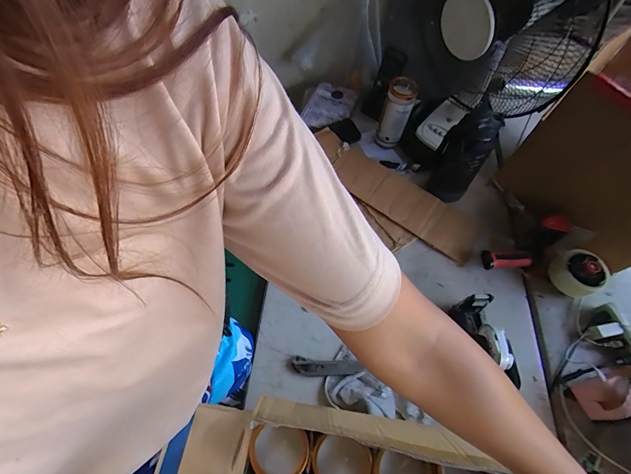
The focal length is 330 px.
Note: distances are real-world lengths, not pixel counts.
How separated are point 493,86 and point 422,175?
1.819 ft

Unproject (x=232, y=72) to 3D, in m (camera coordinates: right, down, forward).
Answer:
(-0.041, -0.081, 0.160)

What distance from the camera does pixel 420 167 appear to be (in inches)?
35.18

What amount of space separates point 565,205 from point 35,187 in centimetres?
102.5

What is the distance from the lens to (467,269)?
2.586 feet

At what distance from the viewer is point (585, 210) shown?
2.613 ft

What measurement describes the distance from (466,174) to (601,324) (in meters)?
0.442

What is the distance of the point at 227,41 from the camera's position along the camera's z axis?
16.3cm

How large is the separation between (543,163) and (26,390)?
1028 mm

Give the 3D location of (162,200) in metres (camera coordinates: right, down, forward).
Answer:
(-0.083, -0.020, 0.178)

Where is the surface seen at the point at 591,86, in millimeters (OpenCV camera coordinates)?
(593, -324, 705)

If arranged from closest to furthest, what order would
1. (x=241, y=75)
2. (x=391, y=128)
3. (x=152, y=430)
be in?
(x=241, y=75) → (x=152, y=430) → (x=391, y=128)

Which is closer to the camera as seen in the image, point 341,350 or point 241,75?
point 241,75

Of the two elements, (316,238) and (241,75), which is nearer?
(241,75)

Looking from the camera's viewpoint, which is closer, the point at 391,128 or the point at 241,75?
the point at 241,75

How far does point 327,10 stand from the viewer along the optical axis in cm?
91.5

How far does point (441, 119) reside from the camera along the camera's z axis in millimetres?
932

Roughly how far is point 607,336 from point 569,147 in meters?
0.439

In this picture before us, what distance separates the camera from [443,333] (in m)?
0.248

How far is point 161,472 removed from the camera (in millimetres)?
373

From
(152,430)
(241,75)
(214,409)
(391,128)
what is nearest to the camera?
(241,75)

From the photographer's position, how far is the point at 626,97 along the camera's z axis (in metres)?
0.673

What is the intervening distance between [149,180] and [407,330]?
19.1 centimetres
